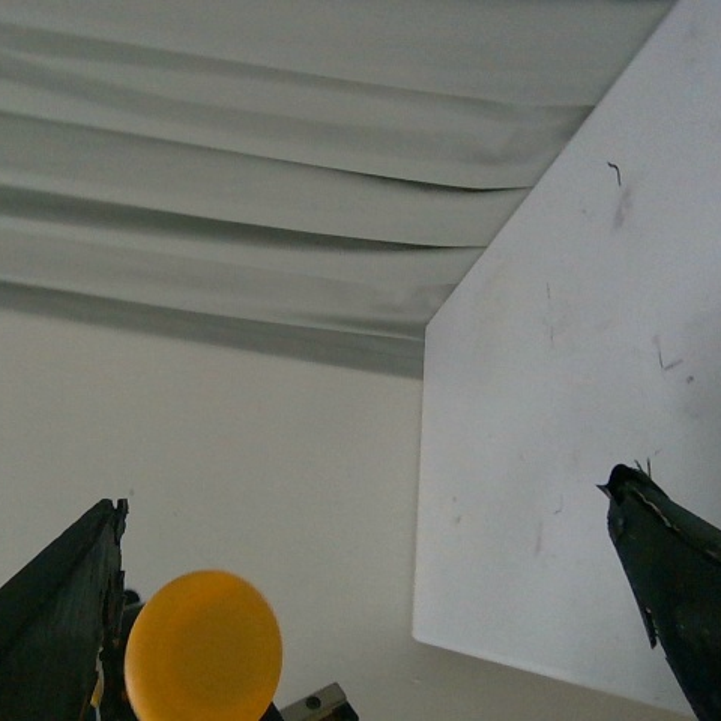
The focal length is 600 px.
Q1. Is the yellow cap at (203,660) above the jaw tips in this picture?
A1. no

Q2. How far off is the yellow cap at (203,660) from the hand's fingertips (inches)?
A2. about 2.7 inches

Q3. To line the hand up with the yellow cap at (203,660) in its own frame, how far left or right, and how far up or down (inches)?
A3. left by 1.1 inches; down by 2.4 inches

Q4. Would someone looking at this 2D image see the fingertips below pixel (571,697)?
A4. no

